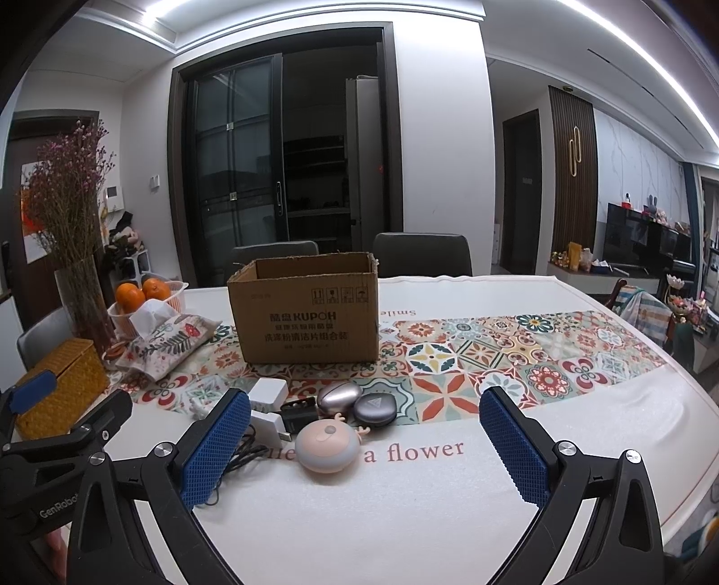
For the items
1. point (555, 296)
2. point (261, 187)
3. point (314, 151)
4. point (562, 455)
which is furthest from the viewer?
point (314, 151)

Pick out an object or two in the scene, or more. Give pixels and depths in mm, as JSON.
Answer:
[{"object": "box", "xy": [310, 315], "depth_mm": 405}]

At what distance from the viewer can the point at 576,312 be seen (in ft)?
1.845

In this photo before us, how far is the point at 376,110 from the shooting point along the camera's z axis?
56.94 inches

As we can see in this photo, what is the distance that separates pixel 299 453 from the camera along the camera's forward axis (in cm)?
25.7

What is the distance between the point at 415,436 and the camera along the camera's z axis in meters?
0.301

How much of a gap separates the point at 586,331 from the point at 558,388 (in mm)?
259

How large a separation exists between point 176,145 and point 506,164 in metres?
3.735

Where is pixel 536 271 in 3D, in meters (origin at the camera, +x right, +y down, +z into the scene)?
(1.945, -0.437, 2.669)

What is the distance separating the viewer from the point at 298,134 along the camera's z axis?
2.975 metres

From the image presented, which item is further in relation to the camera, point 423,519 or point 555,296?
point 555,296

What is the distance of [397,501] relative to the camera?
22.3 cm

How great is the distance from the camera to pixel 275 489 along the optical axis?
234 millimetres

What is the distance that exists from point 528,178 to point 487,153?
5.932ft

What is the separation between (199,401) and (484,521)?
1.240ft

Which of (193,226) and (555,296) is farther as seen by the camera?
(193,226)

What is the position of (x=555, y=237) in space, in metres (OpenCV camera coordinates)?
(1.951, -0.737, 2.256)

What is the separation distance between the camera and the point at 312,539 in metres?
0.184
